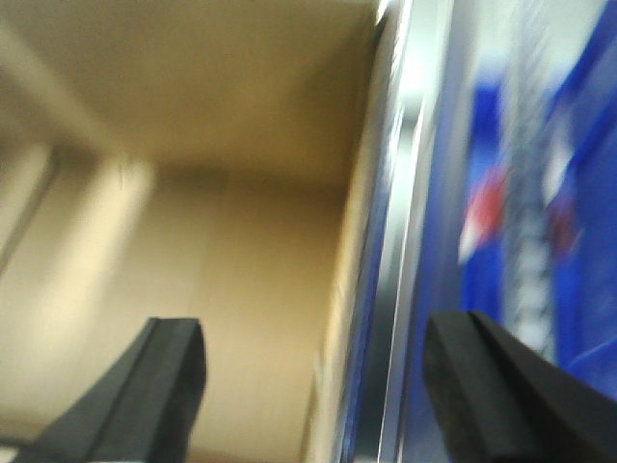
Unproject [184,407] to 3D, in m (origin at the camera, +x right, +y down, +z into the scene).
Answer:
(-0.025, 0.038, 0.095)

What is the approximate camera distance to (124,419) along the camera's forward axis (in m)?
0.078

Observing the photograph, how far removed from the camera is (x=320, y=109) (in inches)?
14.02

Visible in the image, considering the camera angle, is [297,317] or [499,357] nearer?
[499,357]

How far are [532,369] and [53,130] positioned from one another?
0.460 meters

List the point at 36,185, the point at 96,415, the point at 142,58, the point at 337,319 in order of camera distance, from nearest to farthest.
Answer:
the point at 96,415 → the point at 337,319 → the point at 142,58 → the point at 36,185

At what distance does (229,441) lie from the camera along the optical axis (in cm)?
34.1

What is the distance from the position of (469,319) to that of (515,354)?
0.015 meters

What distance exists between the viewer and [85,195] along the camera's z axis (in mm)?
455

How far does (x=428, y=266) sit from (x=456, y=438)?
0.337 metres

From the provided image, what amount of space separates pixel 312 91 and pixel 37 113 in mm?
251

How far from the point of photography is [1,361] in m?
0.379

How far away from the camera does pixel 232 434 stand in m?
0.343

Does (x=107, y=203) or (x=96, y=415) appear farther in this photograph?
(x=107, y=203)

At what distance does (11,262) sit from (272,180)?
0.242 metres

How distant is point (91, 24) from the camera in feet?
1.015

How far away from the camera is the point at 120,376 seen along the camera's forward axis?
0.293ft

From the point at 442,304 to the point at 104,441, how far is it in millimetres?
359

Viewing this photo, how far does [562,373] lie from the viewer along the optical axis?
0.279 ft

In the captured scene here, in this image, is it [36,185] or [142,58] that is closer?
[142,58]

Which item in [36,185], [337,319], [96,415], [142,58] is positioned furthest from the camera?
[36,185]

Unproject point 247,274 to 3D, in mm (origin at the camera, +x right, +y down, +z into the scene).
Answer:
(-52, 51, 407)

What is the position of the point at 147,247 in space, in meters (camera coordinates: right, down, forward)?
(-0.143, 0.029, 0.425)
